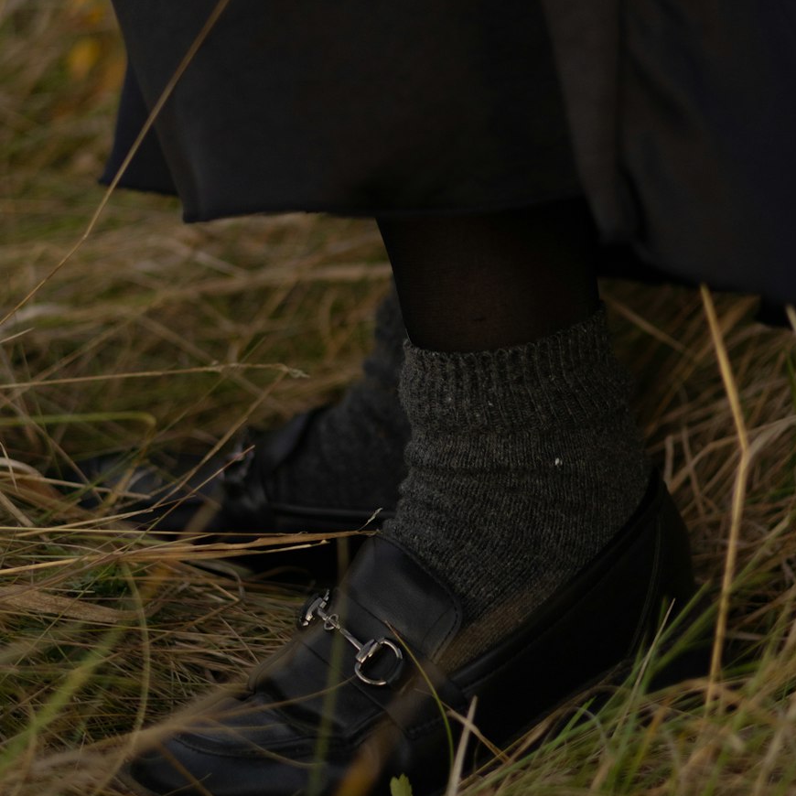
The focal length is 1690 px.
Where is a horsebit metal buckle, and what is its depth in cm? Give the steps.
Position in the image: (360, 645)
Endpoints: (307, 606), (400, 675)
Size in the image = √((400 - 307)² + (675 - 606)²) = 116 px
Physical size ≈ 4.5 cm
Distance from the camera = focal length · physical size / size in the image = 1690 · 4.5 / 116 = 65.6 cm
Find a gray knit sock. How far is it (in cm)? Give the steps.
Position in the image: (516, 469)
Endpoints: (453, 661), (601, 307)
Size in the image = √((601 - 453)² + (661 - 307)²) = 384 px
Physical size ≈ 15.6 cm
Distance from the camera = focal length · physical size / size in the image = 1690 · 15.6 / 384 = 68.7 cm
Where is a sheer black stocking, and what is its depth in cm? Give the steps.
Position in the image: (494, 274)
Endpoints: (395, 283), (593, 263)
Size in the image = √((593 - 395)² + (283 - 263)²) = 199 px
Physical size ≈ 7.9 cm
Distance from the camera = focal length · physical size / size in the image = 1690 · 7.9 / 199 = 67.1 cm
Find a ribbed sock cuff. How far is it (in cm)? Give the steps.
Position in the image: (516, 381)
Endpoints: (401, 397), (620, 367)
Size in the image = √((620 - 401)² + (397 - 367)²) = 221 px
Physical size ≈ 9.0 cm
Distance from the camera = focal length · physical size / size in the image = 1690 · 9.0 / 221 = 68.8 cm
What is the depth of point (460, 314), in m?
0.674
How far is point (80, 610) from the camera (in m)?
0.699
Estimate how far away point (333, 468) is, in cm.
86.1
